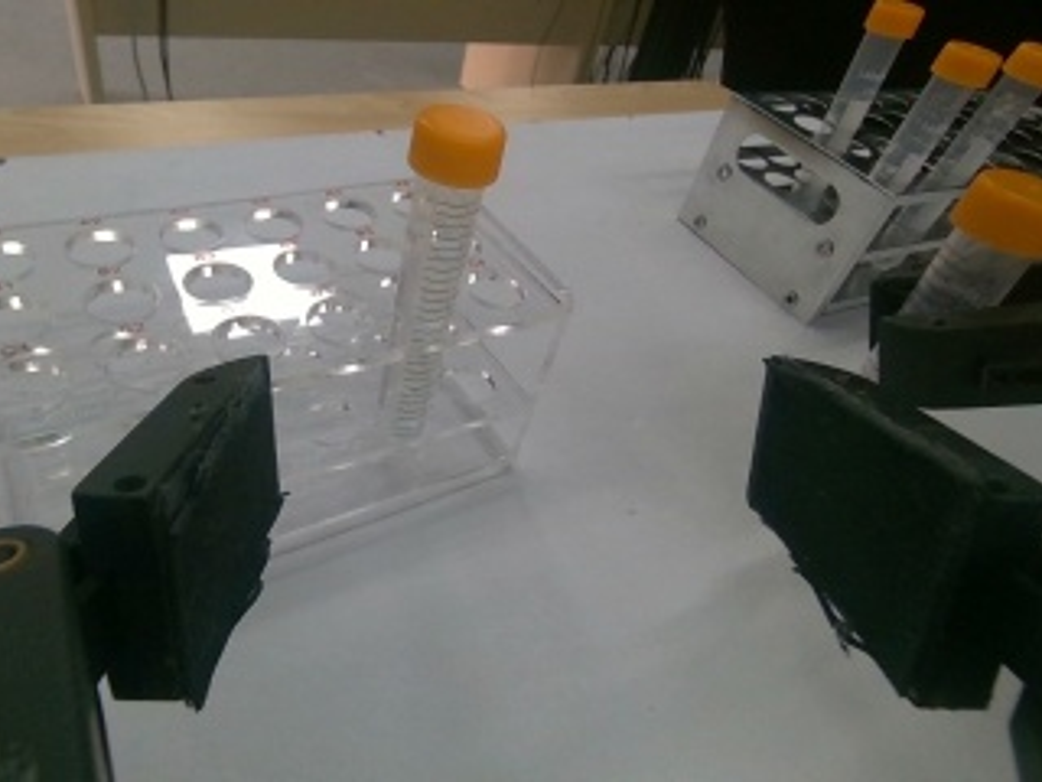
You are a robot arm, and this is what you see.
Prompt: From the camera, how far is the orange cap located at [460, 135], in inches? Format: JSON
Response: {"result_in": 6.0}

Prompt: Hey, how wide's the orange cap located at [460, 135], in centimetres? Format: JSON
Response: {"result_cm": 2.0}

